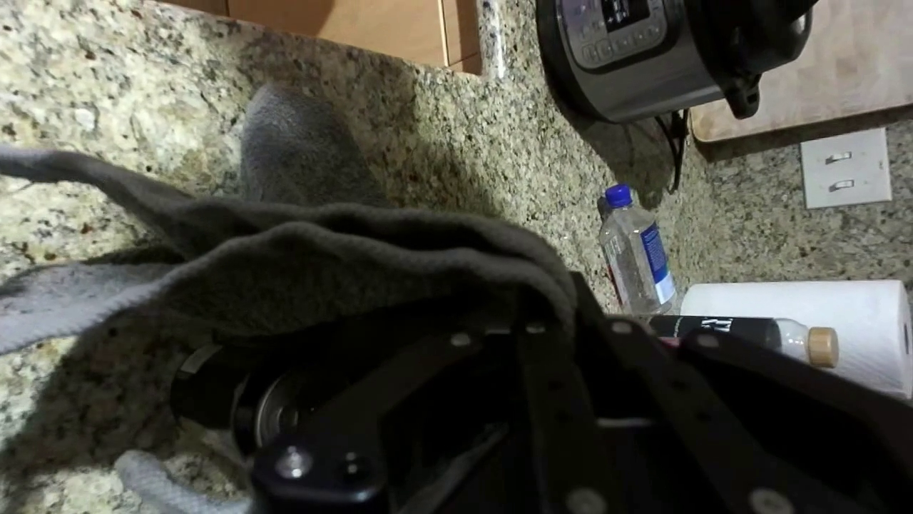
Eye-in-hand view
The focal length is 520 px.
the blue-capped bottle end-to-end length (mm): 178
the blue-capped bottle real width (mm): 73
